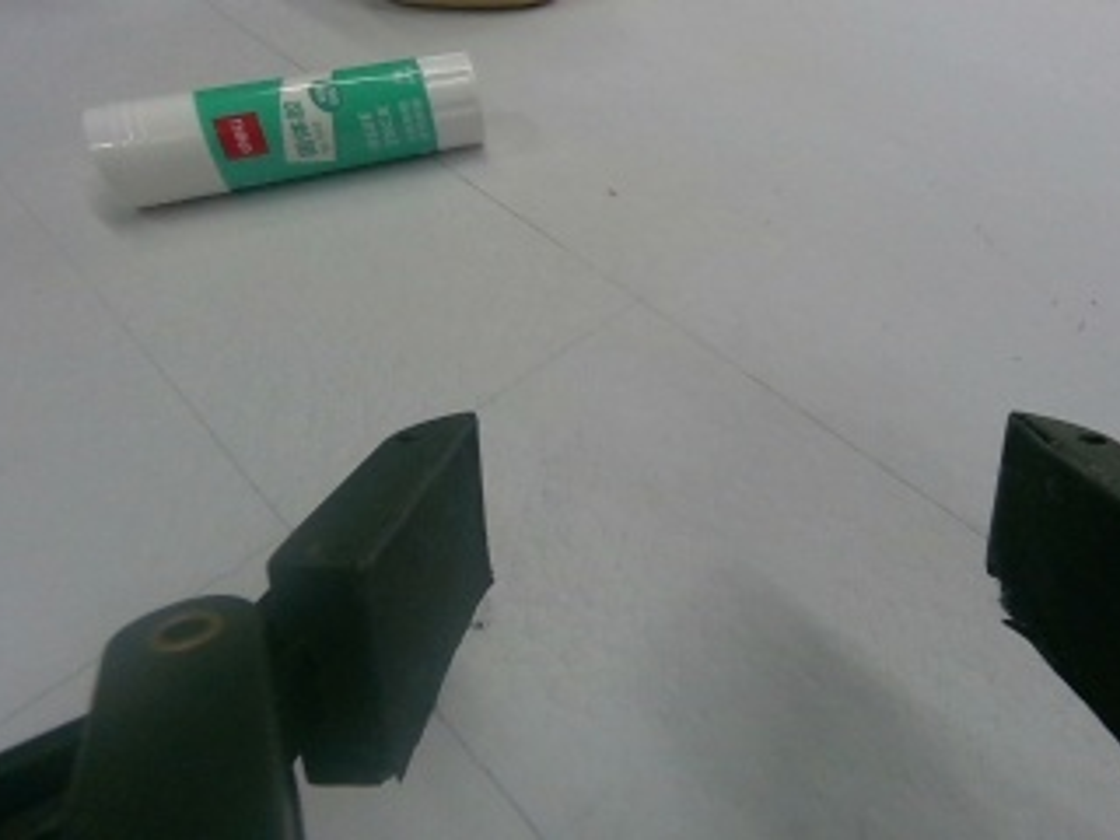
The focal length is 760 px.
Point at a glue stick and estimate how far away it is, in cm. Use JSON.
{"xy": [232, 138], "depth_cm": 19.5}
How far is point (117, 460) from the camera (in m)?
0.15
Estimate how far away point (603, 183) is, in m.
0.22
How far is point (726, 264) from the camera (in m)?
0.20
